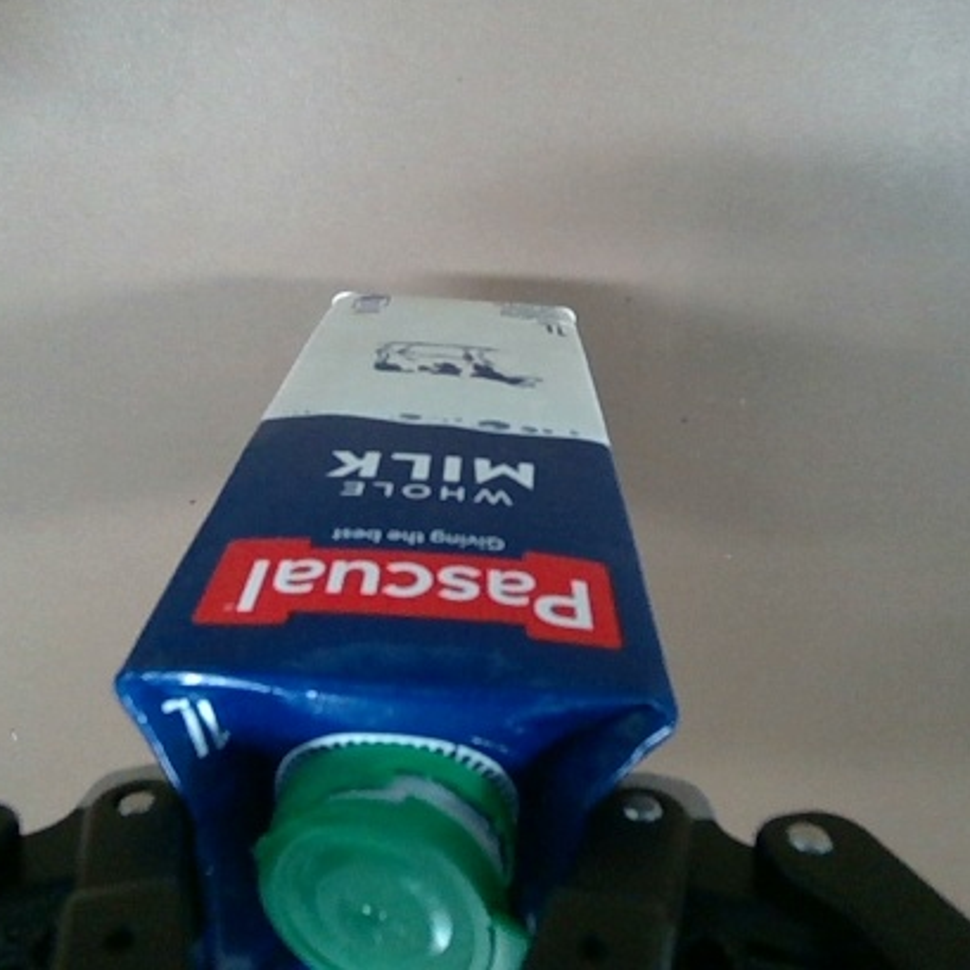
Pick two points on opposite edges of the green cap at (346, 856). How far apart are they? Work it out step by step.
Real size ≈ 3.0 cm
Opposite edges: (257, 856), (503, 856)
Size in pixels = 503 − 257 = 246 px
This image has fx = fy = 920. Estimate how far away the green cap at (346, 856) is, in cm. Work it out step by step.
Distance from the camera = focal length × real size / size in pixels = 920 × 3.0 / 246 = 11.2 cm
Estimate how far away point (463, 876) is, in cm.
10.6
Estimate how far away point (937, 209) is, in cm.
37.3
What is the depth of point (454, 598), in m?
0.123
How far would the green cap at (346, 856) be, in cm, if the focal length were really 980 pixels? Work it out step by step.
Distance from the camera = focal length × real size / size in pixels = 980 × 3.0 / 246 = 12.0 cm
